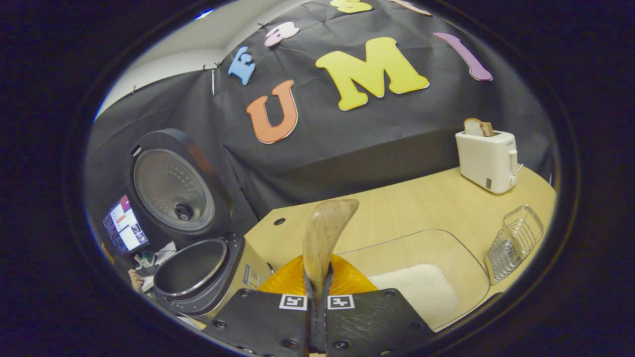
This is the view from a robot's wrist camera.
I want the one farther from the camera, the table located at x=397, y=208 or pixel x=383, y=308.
The table located at x=397, y=208
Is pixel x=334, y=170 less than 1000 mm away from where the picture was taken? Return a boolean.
True
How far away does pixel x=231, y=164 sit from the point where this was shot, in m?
0.956 m
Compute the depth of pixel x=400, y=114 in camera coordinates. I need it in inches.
18.3 in
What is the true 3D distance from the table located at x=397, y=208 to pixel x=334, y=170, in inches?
13.6 in
